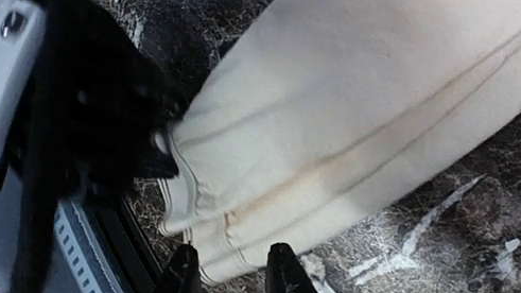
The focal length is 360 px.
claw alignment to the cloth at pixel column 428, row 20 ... Right: 72 millimetres, then up: 60 millimetres.
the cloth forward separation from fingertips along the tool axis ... 57 millimetres.
